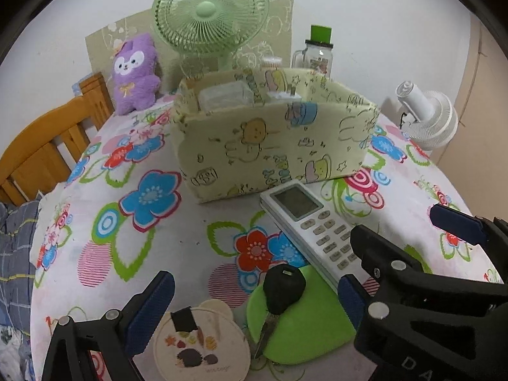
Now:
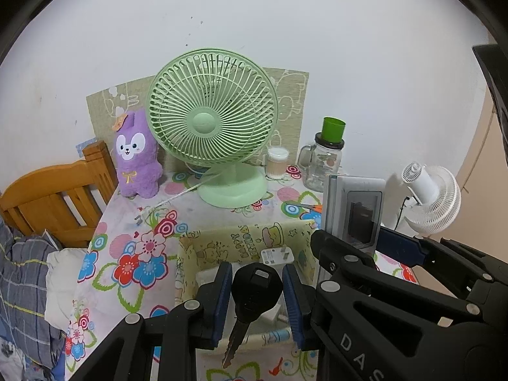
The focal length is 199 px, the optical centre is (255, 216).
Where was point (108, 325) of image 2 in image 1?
[89, 211]
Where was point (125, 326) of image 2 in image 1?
on the gripper
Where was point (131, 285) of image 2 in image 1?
[121, 165]
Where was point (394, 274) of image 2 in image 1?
[408, 147]
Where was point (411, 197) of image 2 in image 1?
[408, 114]
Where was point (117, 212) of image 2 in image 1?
[112, 126]
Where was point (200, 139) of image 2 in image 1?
[201, 24]
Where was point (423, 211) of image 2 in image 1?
[421, 127]
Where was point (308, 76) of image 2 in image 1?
[293, 1]
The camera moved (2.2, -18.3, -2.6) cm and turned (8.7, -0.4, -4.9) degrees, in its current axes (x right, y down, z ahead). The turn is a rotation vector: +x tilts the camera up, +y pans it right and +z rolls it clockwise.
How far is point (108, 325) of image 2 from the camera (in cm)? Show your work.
Match in image 1: (89, 211)
Lens distortion: too large to triangulate
Estimated depth ≈ 23.1 cm
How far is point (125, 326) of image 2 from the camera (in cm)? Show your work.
Match in image 1: it moves with the camera, so can't triangulate
Estimated depth ≈ 5.4 cm
